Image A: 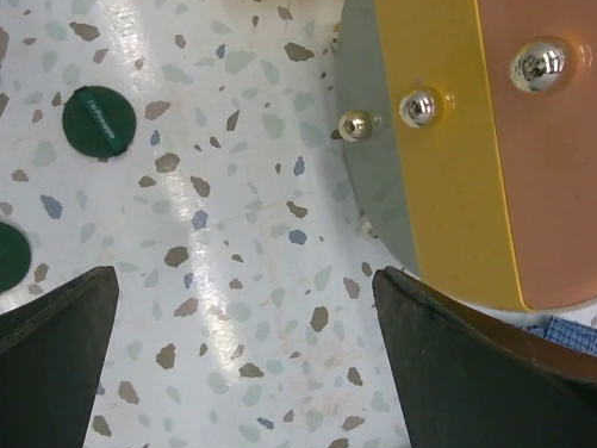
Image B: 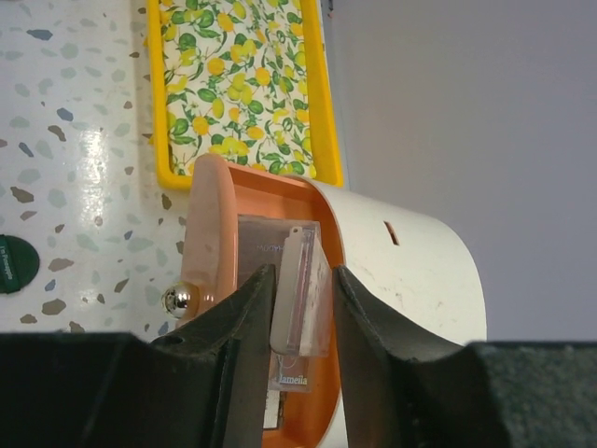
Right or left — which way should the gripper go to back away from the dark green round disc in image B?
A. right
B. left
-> A
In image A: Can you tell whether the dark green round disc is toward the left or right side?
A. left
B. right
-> A
